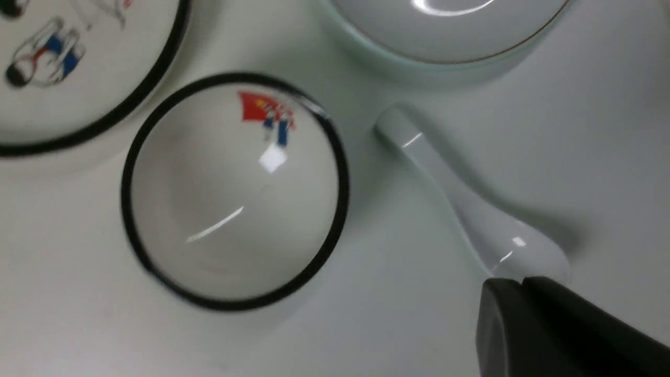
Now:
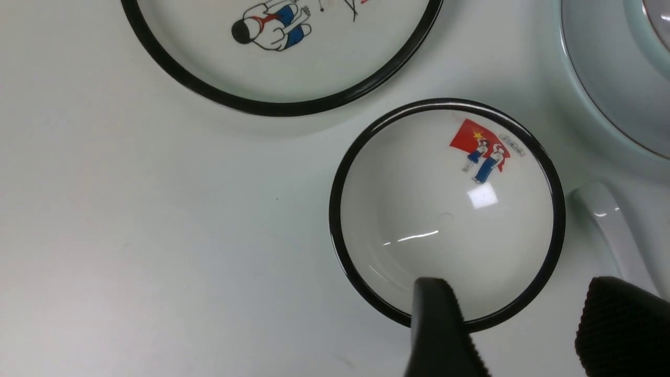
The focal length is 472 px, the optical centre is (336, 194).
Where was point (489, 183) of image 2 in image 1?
[290, 145]
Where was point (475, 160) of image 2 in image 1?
[271, 126]
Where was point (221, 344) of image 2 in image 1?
out of view
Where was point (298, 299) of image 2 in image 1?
[158, 313]
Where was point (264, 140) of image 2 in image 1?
[73, 177]
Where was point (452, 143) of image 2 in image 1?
[244, 117]
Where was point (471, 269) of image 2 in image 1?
[299, 228]
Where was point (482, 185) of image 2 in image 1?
[286, 149]
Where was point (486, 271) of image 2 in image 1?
[308, 226]
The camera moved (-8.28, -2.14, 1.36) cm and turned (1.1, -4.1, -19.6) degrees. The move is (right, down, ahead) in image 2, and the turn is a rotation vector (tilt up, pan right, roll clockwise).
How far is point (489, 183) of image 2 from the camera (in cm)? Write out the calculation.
In image 1: (290, 145)
Lens distortion: small
With the camera's turn undone = (290, 145) rotated by (-1.1, 4.1, 19.6) degrees = (341, 147)
Disparity in x = 341 - 489 = -148 px
Pixels from centre = 341 - 336 = 5 px
Depth = (focal length * move right - pixels from centre * move ahead) / disparity = (472 * (-8.28) - 5 * 1.36) / (-148) = (-3908.16 - 6.8) / (-148) = -3914.96 / (-148) = 26.5 cm
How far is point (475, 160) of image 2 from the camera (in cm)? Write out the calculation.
In image 1: (271, 126)
Lens distortion: small
With the camera's turn undone = (271, 126) rotated by (-1.1, 4.1, 19.6) degrees = (329, 123)
Disparity in x = 329 - 475 = -146 px
Pixels from centre = 329 - 336 = -7 px
Depth = (focal length * move right - pixels from centre * move ahead) / disparity = (472 * (-8.28) - (-7) * 1.36) / (-146) = (-3908.16 - (-9.52)) / (-146) = -3898.64 / (-146) = 26.7 cm
